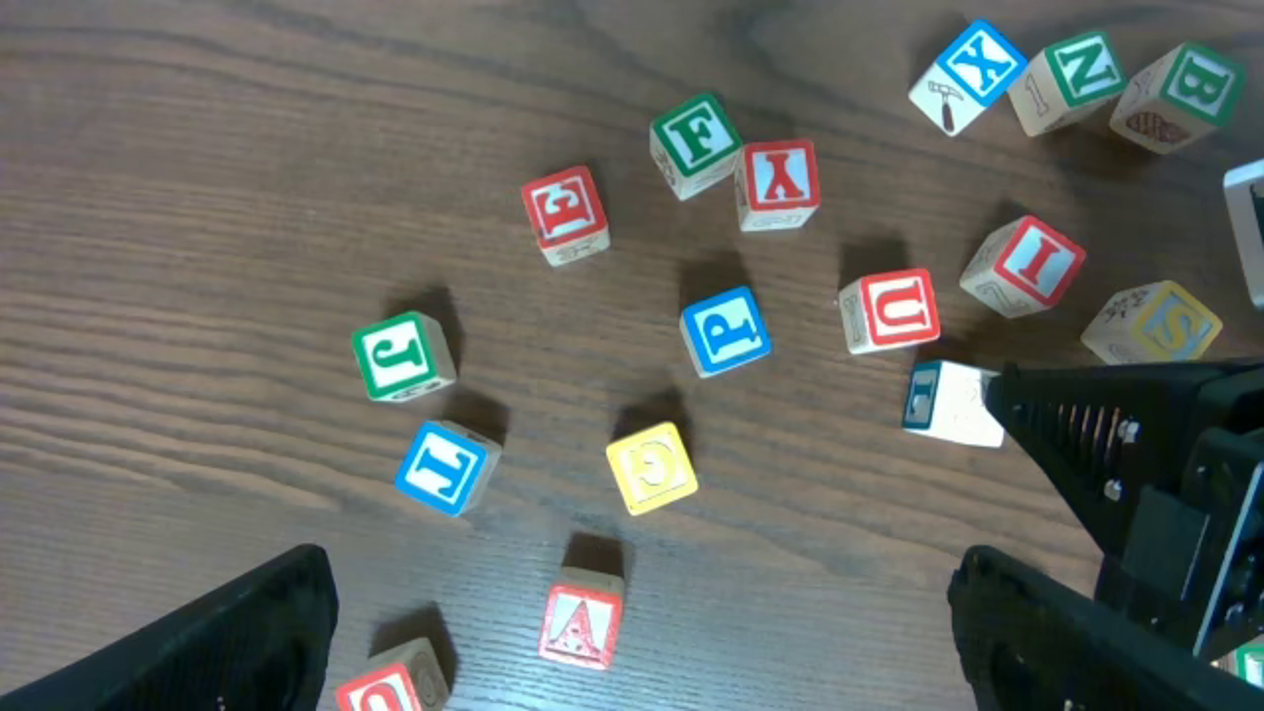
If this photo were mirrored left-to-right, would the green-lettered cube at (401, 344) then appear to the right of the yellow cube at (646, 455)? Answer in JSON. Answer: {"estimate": "yes"}
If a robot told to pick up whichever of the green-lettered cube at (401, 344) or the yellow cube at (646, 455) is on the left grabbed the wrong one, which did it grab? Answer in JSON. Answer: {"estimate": "the yellow cube"}
